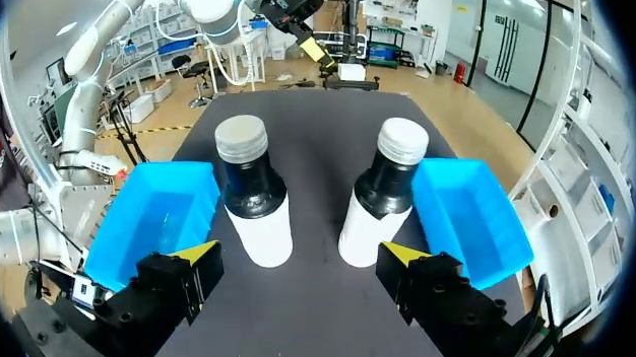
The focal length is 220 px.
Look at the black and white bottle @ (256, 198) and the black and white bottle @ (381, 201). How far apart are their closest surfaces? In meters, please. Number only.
0.058
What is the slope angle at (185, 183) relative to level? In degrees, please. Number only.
87
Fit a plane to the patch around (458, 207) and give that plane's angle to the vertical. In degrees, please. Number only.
88
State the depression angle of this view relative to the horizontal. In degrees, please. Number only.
46
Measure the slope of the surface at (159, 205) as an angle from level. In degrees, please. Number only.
2
